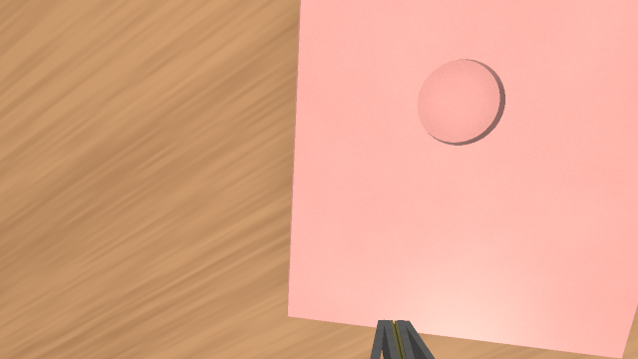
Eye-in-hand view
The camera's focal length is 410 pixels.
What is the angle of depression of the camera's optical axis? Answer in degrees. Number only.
73
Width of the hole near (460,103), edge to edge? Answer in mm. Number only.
25
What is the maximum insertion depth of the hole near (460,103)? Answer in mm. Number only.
5
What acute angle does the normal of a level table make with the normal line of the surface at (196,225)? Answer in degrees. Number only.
0
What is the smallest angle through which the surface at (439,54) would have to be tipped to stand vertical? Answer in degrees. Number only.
90
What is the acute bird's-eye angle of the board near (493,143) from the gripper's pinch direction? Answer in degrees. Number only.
88
